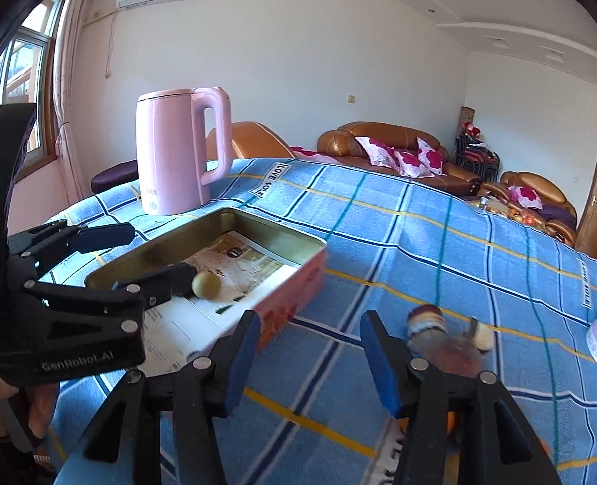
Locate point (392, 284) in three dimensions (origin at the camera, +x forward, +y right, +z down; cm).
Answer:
(24.2, 9.9, 4.3)

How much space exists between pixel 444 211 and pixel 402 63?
127.88 inches

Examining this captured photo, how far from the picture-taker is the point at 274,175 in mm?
444

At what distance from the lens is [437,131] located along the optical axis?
10.047ft

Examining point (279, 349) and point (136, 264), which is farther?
point (136, 264)

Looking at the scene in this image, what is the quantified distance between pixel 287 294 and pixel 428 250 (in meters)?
0.208

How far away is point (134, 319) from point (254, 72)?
2.433m

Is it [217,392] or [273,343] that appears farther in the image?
[273,343]

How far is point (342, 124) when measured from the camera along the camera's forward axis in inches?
98.06

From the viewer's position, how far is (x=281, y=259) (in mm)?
277

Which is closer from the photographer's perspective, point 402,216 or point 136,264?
point 136,264

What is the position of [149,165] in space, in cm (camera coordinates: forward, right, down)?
(34.4, -25.1, -13.2)

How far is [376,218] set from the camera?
35.0 centimetres

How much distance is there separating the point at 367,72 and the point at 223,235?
2.924 metres

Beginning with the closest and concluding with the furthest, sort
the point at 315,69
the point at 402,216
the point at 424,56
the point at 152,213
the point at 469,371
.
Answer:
the point at 469,371, the point at 402,216, the point at 152,213, the point at 315,69, the point at 424,56

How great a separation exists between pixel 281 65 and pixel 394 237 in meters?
2.362

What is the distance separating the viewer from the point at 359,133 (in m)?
2.330

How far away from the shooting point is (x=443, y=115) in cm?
298.4

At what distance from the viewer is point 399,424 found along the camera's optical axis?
0.120 meters

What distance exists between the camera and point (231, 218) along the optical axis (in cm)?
30.3

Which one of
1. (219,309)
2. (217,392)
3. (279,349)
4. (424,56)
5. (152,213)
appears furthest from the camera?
(424,56)

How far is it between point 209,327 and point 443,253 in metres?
0.290

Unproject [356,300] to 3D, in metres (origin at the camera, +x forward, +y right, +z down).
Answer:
(0.224, 0.055, 0.055)
